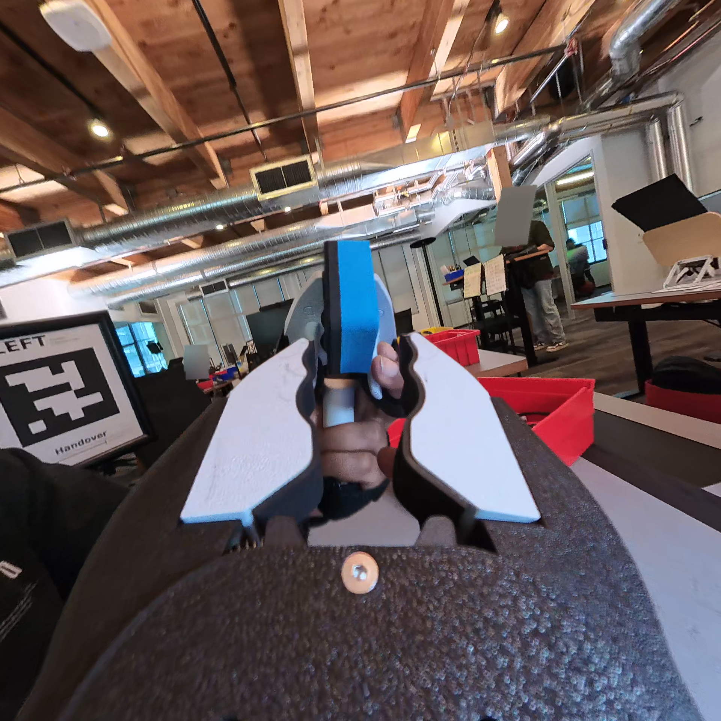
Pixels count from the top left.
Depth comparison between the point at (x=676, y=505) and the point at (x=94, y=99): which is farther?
The point at (x=94, y=99)
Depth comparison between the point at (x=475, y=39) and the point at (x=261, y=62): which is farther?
The point at (x=475, y=39)
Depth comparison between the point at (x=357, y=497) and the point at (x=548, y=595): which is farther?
The point at (x=357, y=497)
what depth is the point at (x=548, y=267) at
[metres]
3.35 metres
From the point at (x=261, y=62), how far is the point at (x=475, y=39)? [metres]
2.20 metres
